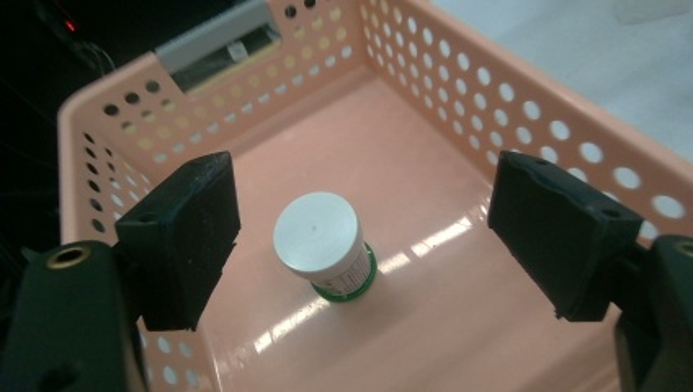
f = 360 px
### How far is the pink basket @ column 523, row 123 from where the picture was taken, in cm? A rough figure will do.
16 cm

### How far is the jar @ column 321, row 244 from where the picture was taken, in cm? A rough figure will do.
15 cm

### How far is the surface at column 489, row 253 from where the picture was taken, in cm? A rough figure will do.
19 cm

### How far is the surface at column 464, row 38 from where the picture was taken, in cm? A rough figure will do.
17 cm

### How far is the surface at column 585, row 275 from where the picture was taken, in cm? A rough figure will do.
7 cm

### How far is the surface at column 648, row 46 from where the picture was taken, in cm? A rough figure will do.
24 cm

